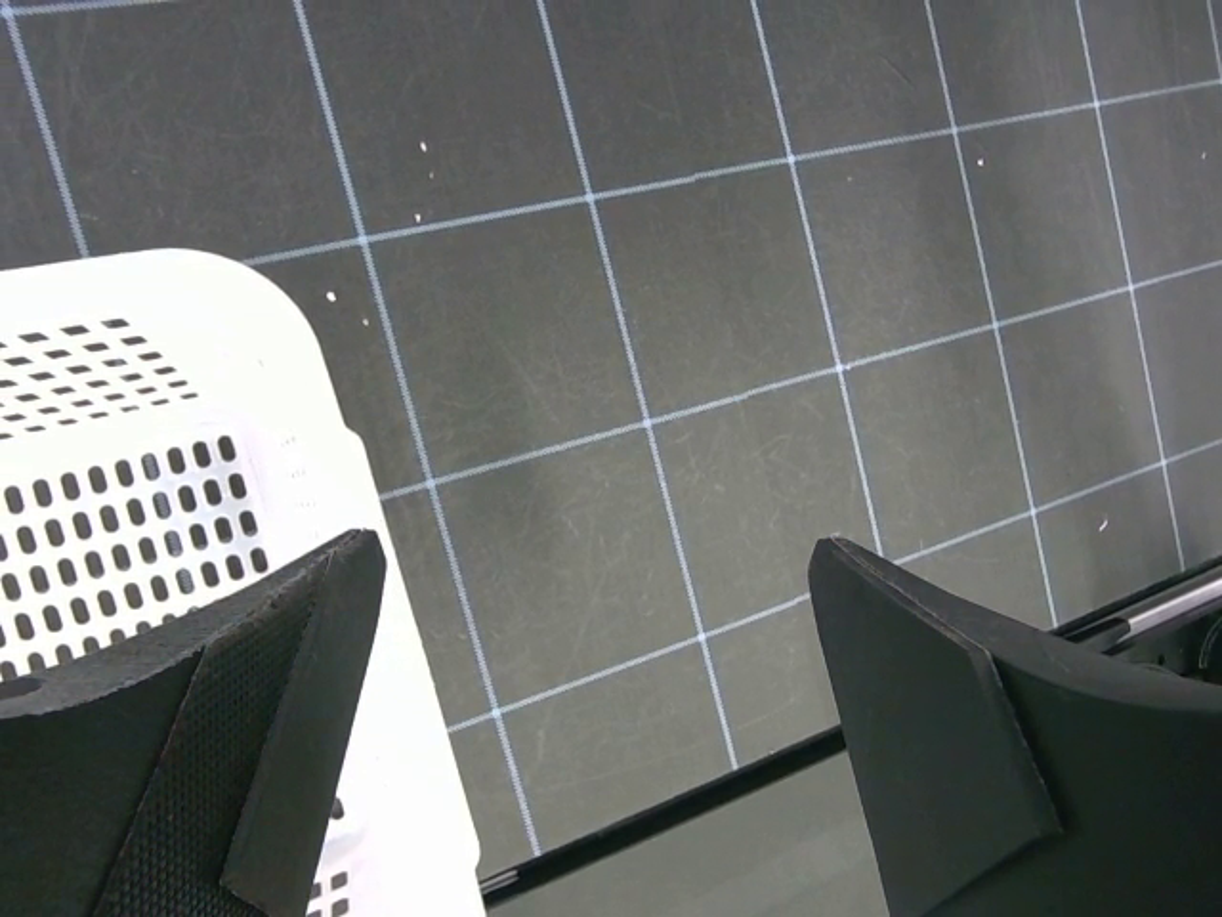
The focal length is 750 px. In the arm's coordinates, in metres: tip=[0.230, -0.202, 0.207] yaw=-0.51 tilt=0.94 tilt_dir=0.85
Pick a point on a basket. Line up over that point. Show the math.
Basket: at (180, 457)
Going straight down, the gripper lands at: (477, 517)
Error right in the image ≈ -0.119 m
Error up in the image ≈ 0.025 m
Image right, in the arm's axes = (cos(yaw), sin(yaw)) = (cos(-0.51), sin(-0.51)) = (0.873, -0.488)
Image up, in the arm's axes = (-sin(yaw), cos(yaw)) = (0.488, 0.873)
Move = error right · image right + error up · image up = -0.119 · (0.873, -0.488) + 0.025 · (0.488, 0.873) = (-0.092, 0.080) m
New position = tip + move = (0.230, -0.202) + (-0.092, 0.080) = (0.138, -0.122) m
Distance to move = √((-0.092)² + 0.080²) = 0.122 m
Lined up before moving (within 0.02 m)? 0.122 ≥ 0.02, so no
